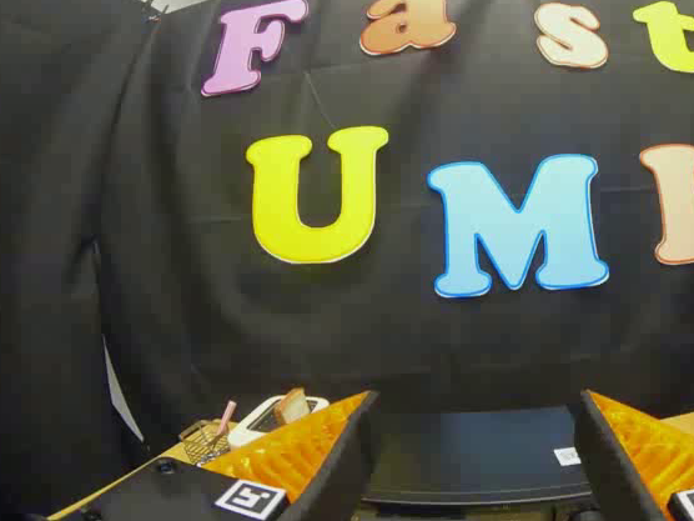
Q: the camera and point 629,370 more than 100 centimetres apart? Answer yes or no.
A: no
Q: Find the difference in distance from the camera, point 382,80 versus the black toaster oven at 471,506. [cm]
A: 46.6 centimetres
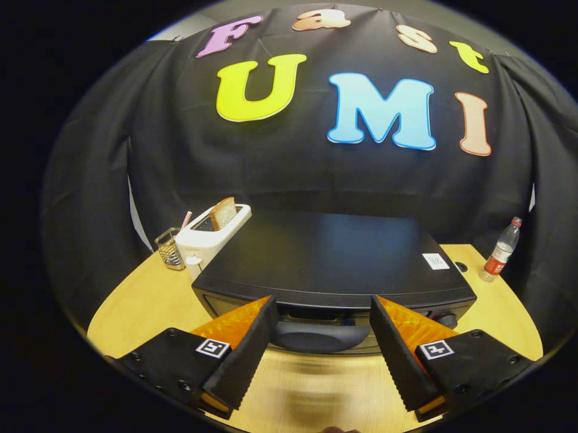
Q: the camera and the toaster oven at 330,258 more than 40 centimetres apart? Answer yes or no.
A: no
